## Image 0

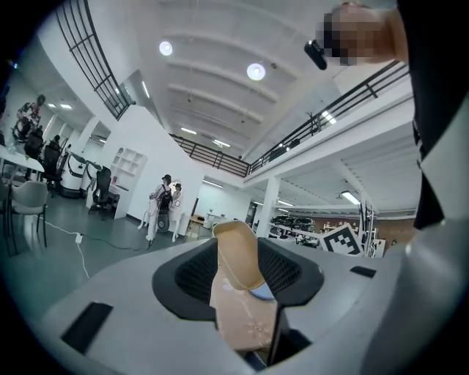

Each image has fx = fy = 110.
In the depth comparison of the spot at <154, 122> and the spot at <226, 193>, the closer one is the spot at <154, 122>.
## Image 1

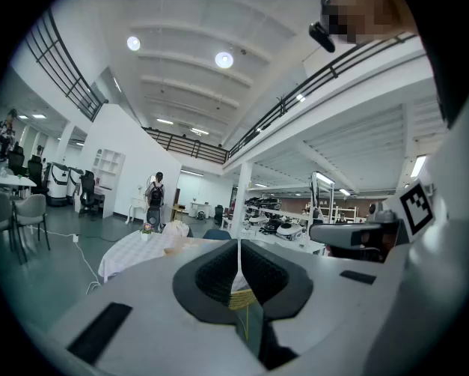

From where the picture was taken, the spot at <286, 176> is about 4.35 m away.
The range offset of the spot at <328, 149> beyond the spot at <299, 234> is 0.41 m.
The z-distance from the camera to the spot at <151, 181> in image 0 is 2.81 m.
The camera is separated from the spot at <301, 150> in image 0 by 1.97 m.
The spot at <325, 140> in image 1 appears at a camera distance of 1.74 m.
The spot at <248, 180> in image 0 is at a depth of 4.75 m.
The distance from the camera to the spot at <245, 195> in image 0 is 6.18 m.
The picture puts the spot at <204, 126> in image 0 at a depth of 7.07 m.
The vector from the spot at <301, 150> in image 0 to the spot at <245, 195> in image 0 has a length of 4.46 m.
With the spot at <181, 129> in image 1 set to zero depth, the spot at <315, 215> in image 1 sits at -6.38 m.
